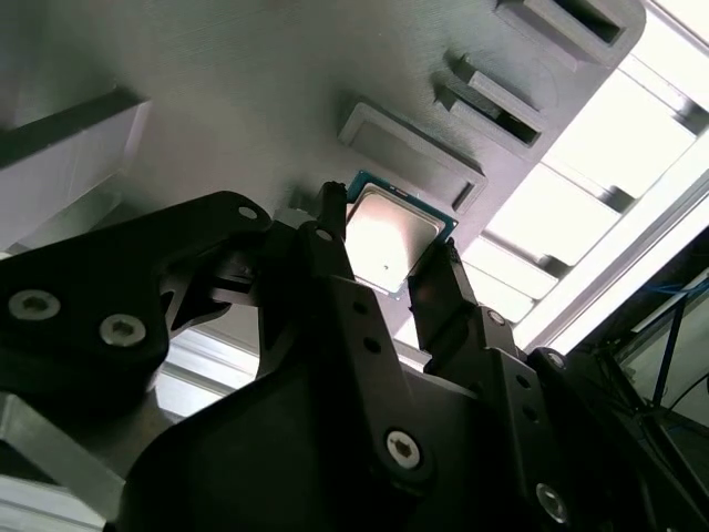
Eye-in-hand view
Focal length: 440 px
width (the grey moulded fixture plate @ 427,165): 20 millimetres
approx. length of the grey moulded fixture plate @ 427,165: 58 millimetres
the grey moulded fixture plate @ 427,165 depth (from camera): 166 millimetres
